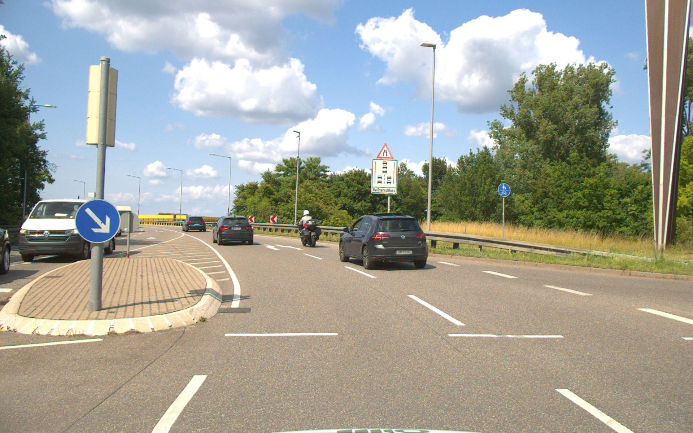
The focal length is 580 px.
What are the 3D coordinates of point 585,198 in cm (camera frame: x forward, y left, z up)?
(6218, -2486, 151)

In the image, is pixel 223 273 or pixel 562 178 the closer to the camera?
pixel 223 273

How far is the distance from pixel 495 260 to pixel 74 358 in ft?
44.8

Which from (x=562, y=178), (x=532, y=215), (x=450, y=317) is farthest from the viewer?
(x=532, y=215)

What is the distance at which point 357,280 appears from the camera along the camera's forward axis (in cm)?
1341

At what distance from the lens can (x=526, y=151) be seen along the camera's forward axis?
7812cm

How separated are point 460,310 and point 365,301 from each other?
5.92 ft

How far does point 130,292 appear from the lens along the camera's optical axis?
10.1 metres

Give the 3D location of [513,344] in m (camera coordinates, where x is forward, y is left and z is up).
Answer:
(7.04, -1.95, -1.51)

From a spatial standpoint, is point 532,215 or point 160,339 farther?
point 532,215

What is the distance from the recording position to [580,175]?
6395 cm

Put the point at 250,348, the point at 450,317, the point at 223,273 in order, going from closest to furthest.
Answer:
the point at 250,348
the point at 450,317
the point at 223,273

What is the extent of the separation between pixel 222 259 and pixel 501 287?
34.3ft

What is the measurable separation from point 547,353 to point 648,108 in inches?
964

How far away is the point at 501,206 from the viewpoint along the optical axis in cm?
6900

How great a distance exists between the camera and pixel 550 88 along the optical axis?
7994 cm

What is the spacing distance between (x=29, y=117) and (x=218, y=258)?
17052mm

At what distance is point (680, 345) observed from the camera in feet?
22.7

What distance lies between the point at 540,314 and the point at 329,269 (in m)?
7.97

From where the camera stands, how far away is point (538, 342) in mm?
7126

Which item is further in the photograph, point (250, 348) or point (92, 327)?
point (92, 327)

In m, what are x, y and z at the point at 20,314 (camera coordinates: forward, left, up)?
(8.04, 4.58, -1.33)

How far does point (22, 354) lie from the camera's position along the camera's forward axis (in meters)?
6.20
